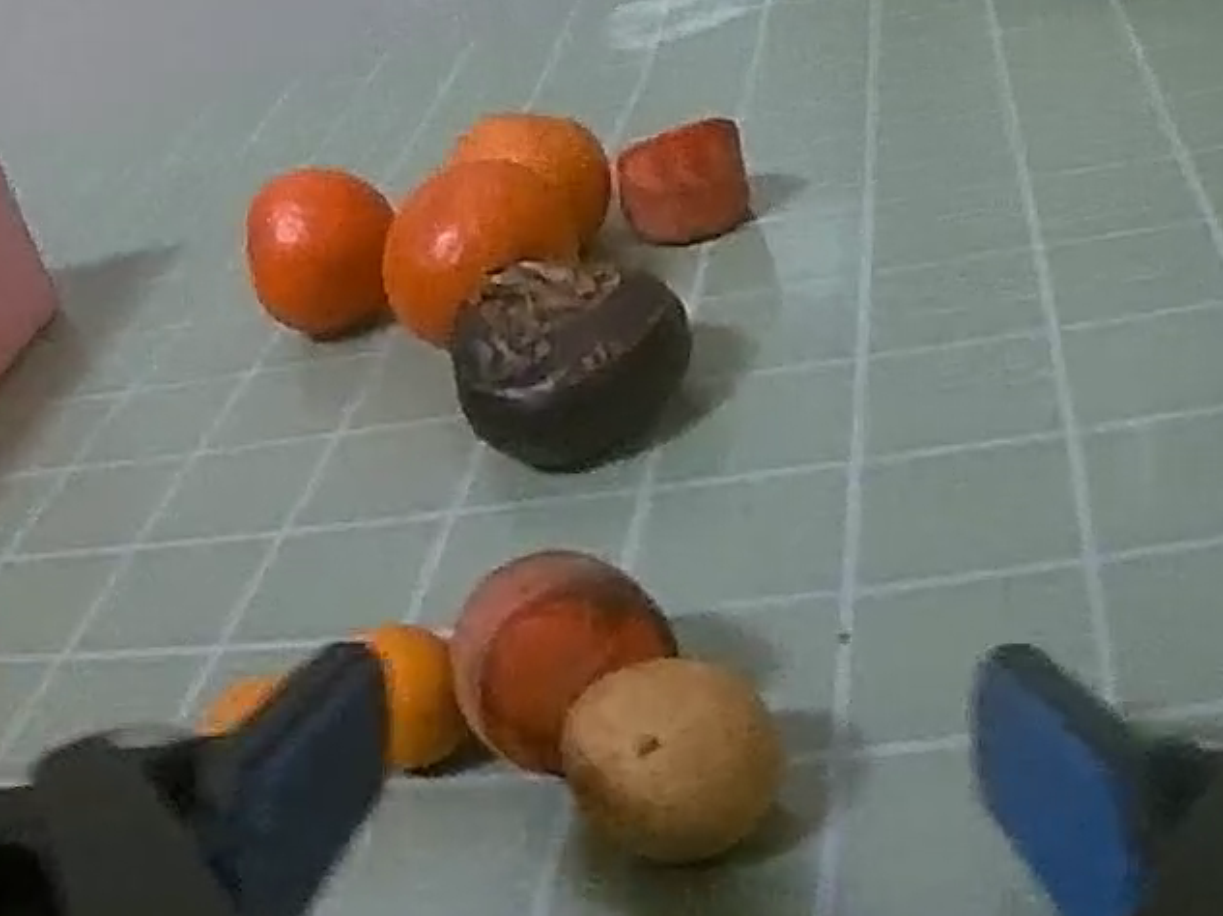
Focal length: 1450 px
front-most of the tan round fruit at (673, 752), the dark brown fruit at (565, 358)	the tan round fruit
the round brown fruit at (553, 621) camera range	18.1 cm
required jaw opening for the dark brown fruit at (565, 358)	4.2 cm
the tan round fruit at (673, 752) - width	2.6 cm
